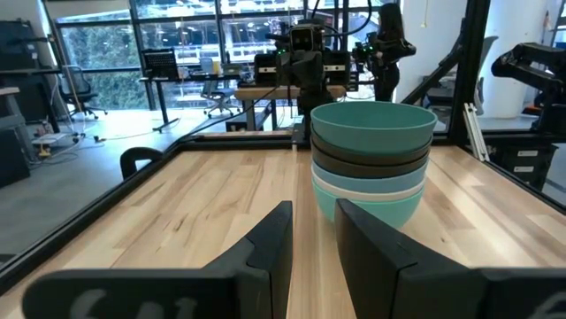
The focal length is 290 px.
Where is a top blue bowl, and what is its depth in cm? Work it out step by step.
Location: (370, 136)
Edge pixels: (314, 128), (433, 128)
Size in pixels = 433 - 314 = 119 px
Real size ≈ 13.0 cm
Distance = focal length · real size / size in pixels = 290 · 13.0 / 119 = 31.7 cm
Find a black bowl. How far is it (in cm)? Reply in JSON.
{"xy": [342, 154], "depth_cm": 32.1}
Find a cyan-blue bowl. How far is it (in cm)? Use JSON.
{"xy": [400, 182], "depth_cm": 31.9}
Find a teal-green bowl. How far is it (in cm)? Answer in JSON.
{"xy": [393, 212], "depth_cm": 33.1}
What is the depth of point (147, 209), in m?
0.490
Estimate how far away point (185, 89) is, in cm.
486.5
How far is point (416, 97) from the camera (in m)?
0.699
